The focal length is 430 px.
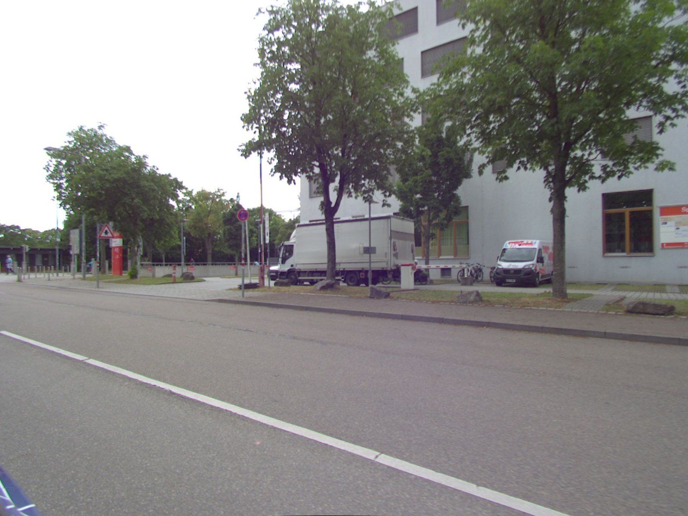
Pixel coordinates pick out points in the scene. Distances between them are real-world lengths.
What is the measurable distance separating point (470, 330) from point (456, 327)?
0.49 metres

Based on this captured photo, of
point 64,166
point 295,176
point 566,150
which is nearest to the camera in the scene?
point 566,150

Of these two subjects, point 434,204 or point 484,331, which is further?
point 434,204

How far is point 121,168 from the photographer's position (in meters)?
25.2

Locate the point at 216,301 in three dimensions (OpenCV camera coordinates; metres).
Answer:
(-4.26, 1.42, 14.25)

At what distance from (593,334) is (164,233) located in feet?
160

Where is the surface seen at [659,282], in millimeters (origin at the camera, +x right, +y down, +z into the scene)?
(16454, 1233, 22847)

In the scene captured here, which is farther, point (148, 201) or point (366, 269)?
point (148, 201)

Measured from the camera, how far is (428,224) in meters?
30.9

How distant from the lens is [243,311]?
11934 mm

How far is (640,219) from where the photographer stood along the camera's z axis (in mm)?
27731

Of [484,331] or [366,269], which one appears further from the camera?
[366,269]

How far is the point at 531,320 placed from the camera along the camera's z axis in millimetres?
8771

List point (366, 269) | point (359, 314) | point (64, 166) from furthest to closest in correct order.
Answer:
point (64, 166)
point (366, 269)
point (359, 314)

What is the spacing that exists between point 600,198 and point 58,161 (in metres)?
36.2

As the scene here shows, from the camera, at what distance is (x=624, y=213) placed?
23930 millimetres

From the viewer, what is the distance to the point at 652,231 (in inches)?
910

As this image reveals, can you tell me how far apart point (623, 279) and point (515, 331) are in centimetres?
1960

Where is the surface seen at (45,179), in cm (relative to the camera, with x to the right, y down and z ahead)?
(-2098, -536, 2952)

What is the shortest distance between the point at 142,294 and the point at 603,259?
23.9 m

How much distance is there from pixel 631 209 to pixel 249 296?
21200 mm

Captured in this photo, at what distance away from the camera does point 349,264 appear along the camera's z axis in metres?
22.1

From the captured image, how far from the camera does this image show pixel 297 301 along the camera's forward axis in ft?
43.8
